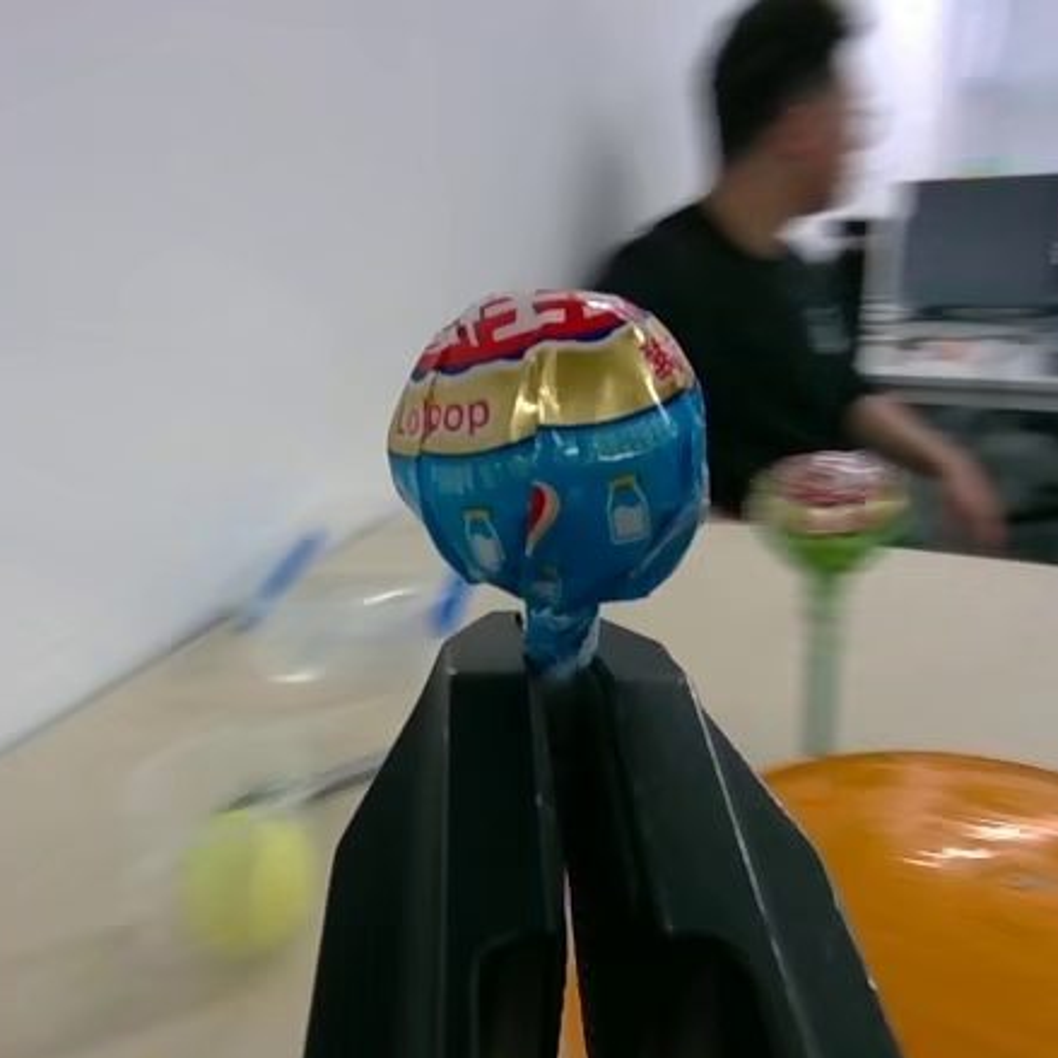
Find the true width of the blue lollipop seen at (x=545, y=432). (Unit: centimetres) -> Just about 2.9 cm.
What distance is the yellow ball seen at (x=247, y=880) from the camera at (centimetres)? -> The depth is 40.6 cm.
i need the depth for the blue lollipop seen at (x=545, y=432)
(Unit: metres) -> Depth: 0.081 m.
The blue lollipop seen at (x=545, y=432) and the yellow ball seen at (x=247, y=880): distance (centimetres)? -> About 36.9 cm apart.
